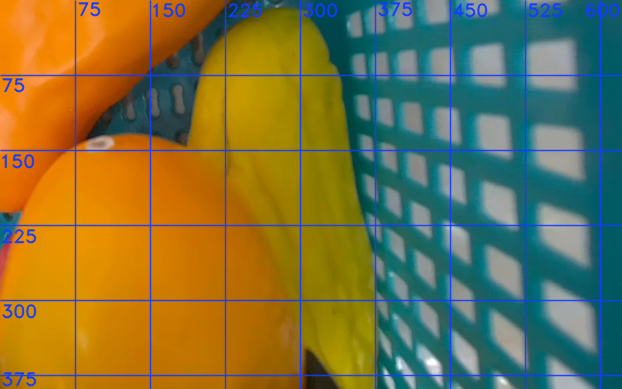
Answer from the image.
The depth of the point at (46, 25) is 93 mm.
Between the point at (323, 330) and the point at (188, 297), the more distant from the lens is the point at (323, 330).
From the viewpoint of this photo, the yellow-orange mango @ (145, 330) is 68 mm away.
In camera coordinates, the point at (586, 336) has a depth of 80 mm.
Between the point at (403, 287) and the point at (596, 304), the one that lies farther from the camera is the point at (403, 287).
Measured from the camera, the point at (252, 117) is 116 mm away.
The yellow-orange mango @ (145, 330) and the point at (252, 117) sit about 61 mm from each other.
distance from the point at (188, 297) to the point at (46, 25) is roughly 67 mm
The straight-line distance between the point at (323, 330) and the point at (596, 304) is 67 mm.
